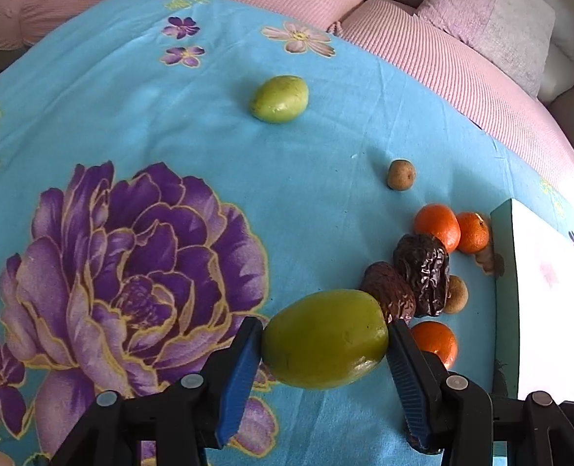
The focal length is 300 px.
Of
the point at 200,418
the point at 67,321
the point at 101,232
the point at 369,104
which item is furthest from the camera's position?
the point at 369,104

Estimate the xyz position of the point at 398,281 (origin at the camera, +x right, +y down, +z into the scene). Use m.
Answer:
(0.062, 0.027, 0.160)

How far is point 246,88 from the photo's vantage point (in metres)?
0.237

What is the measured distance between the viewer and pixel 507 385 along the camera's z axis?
151 mm

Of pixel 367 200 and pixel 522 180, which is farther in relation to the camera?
pixel 522 180

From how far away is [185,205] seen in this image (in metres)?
0.173

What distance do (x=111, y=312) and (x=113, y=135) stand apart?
0.122 meters

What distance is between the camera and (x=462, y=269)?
21.4cm

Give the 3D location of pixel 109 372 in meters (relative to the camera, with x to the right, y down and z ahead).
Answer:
(-0.091, 0.067, 0.119)

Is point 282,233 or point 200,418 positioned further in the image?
point 282,233

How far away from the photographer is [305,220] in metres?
0.192

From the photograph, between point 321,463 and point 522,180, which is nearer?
point 321,463

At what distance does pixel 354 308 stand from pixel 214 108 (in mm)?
187

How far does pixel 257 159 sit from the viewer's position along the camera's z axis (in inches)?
8.11

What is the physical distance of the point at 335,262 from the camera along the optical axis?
18.4 centimetres

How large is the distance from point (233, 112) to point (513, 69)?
2.500 ft

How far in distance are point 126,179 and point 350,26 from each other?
1.532 ft

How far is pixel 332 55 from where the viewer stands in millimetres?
300

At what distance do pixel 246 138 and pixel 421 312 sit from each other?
6.69 inches

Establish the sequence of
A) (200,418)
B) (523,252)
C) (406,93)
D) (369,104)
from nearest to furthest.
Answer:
(200,418) → (523,252) → (369,104) → (406,93)

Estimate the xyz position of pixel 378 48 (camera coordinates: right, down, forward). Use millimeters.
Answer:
(135, -295, 394)

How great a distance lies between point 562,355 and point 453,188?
0.745ft

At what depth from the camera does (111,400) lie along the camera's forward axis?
0.067 metres
